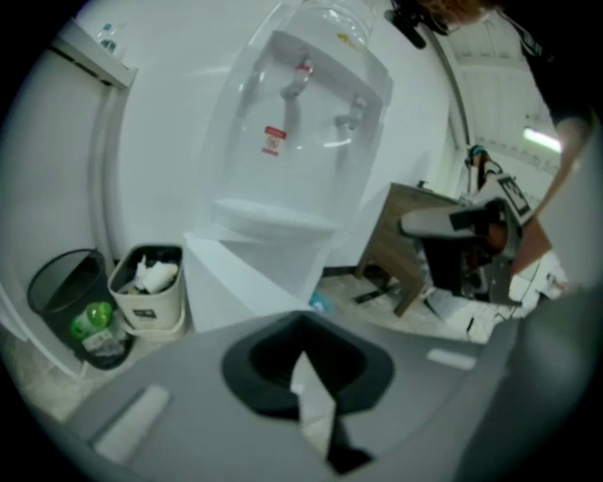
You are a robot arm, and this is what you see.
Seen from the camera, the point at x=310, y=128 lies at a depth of 21.2 centimeters.
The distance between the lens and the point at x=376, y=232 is 93.7 centimeters.
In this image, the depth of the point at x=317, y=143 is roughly 22.9 centimeters.
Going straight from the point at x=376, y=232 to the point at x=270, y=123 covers 95.2 centimeters.
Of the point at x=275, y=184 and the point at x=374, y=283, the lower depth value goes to the point at x=275, y=184.
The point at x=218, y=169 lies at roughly 16.8 centimeters from the camera.
